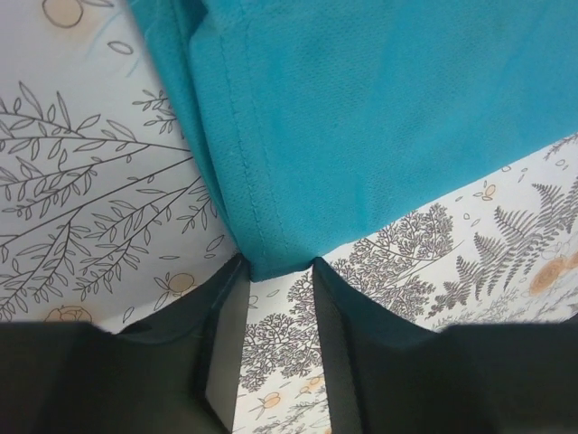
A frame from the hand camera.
Input: What is the depth value of the spot at (x=419, y=287)? No need to be exact.
Output: Approximately 22 cm
Input: Please tell me the depth of the spot at (x=320, y=151) as seen from the camera. No need to be exact.
Output: Approximately 14 cm
Input: camera-to-spot at (x=520, y=212) minus camera-to-spot at (x=114, y=245)? No need to be exact.
Output: Approximately 10 cm
Input: Please compute the straight-line distance between the spot at (x=526, y=288) and the spot at (x=419, y=287). No need to be exact.
Output: Approximately 14 cm
Input: What is the distance between the camera and the spot at (x=453, y=259)? No need to be exact.
Output: Approximately 22 cm
